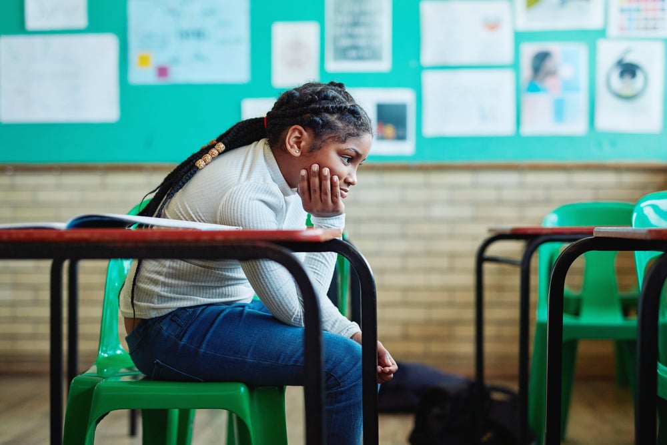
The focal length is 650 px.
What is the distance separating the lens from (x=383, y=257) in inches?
122

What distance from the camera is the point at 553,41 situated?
2.99 m

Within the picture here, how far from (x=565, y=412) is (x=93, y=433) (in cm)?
166

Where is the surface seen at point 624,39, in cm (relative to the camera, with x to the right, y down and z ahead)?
(132, -83, 297)

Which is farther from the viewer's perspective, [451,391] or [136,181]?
[136,181]

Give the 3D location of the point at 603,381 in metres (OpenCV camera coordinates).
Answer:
(1.26, 0.74, 3.05)

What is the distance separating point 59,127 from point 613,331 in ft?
8.47

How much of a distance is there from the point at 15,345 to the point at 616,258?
290cm

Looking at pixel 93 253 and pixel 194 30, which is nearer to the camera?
pixel 93 253

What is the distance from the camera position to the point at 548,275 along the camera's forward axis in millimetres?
2486

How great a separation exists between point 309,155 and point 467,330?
199cm

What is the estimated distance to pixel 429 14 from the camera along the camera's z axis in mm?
3023

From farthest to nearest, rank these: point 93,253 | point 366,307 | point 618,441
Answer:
point 618,441
point 366,307
point 93,253

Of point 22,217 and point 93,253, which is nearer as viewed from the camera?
point 93,253

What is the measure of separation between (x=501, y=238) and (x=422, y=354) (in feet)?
3.83

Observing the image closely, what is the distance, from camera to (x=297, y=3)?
3.06 m

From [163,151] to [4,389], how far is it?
1272 mm

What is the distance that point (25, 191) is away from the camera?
3174 mm

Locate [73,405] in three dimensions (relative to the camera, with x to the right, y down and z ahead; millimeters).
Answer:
(-496, 350, 1249)

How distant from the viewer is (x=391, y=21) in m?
3.04

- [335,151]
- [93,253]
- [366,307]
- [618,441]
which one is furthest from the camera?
[618,441]

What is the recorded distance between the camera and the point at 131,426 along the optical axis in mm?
2248

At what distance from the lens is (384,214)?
310 centimetres
